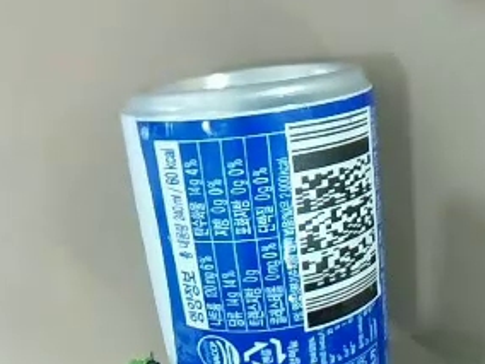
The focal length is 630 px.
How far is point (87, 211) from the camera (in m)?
0.193
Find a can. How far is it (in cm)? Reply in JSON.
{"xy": [272, 337], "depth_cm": 12.4}
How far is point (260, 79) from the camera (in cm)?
12.1
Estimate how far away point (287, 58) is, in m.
0.155
